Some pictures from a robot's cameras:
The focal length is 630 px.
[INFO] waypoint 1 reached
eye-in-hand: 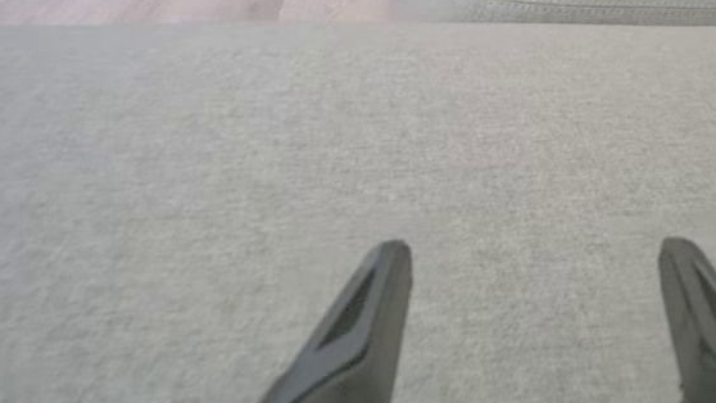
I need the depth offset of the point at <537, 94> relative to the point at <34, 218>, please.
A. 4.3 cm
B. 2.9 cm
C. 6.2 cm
A
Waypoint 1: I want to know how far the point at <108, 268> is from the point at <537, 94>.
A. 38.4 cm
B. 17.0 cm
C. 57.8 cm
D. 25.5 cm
B
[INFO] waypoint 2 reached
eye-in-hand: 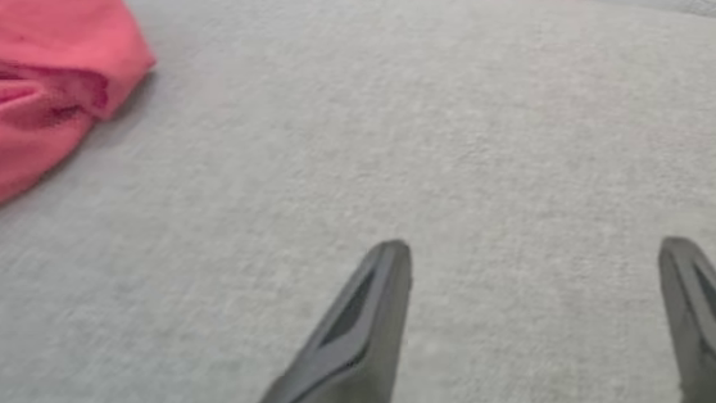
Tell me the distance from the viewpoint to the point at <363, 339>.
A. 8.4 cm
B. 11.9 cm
A
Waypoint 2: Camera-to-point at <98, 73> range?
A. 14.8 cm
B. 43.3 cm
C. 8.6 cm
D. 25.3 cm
D
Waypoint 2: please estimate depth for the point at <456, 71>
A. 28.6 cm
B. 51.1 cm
A
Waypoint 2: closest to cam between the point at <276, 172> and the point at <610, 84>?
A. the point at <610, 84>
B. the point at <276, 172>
B
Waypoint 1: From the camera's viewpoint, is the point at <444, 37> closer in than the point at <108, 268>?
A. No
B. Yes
A
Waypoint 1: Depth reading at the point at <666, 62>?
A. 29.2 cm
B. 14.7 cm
A
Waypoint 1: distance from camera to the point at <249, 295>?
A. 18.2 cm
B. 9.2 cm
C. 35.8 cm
A
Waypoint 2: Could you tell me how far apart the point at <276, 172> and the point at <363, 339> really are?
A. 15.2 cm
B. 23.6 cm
A
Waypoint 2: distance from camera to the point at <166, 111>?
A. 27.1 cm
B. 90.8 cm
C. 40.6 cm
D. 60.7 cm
A
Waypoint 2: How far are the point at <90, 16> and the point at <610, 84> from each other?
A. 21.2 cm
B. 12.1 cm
A
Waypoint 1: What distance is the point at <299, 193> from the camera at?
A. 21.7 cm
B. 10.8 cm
A
